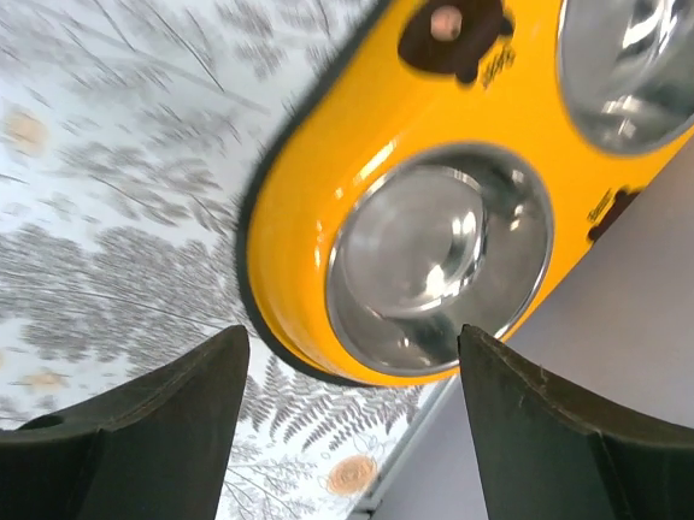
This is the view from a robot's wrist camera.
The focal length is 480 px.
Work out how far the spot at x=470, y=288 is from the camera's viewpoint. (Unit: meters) 0.296 metres.
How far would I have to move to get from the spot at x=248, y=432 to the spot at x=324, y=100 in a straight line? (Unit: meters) 0.216 metres.
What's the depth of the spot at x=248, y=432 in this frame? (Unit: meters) 0.313 metres.
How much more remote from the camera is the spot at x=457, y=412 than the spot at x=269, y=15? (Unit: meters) 0.159 metres.
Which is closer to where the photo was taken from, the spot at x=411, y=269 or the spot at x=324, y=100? The spot at x=324, y=100.
